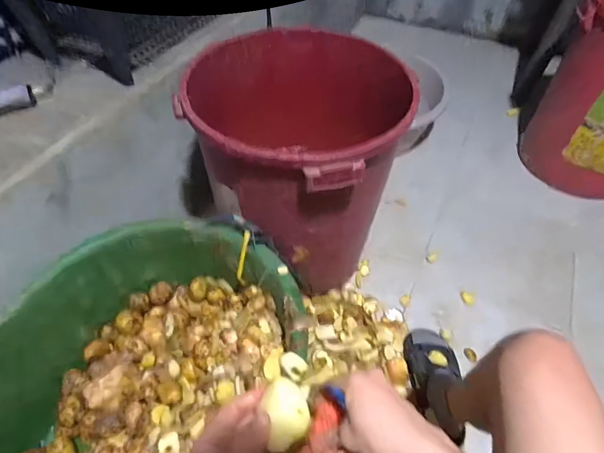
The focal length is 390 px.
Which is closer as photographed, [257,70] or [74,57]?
[257,70]

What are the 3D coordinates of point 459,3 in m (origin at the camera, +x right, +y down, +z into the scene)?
(0.807, -1.143, 1.977)

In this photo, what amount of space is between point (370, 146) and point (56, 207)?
0.61 meters

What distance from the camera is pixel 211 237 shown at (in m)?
0.82

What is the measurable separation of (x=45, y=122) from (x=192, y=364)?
0.58 m

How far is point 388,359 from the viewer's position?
91.3 cm

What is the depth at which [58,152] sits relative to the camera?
722 millimetres

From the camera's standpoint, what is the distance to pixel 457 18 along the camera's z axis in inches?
78.65

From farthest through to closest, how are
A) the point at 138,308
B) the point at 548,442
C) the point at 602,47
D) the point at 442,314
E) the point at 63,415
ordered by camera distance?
the point at 602,47 > the point at 442,314 > the point at 138,308 > the point at 63,415 > the point at 548,442

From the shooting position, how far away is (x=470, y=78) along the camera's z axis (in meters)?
2.04

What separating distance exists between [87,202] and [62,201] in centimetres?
6.5

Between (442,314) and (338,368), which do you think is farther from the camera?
(442,314)

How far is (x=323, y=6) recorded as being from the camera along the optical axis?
5.395 feet

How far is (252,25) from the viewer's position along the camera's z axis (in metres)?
1.18

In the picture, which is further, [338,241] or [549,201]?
[549,201]

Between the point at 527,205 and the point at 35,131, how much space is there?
4.558 ft

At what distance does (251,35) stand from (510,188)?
1024mm

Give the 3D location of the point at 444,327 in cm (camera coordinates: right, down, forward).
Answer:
(36.3, 25.8, 98.5)

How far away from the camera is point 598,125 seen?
111.8 centimetres

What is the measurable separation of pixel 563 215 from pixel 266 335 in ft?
3.46

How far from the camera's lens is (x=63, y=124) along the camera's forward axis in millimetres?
775

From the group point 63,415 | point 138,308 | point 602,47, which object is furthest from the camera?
point 602,47

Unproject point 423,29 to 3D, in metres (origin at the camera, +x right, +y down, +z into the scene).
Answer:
(0.653, -1.061, 2.078)
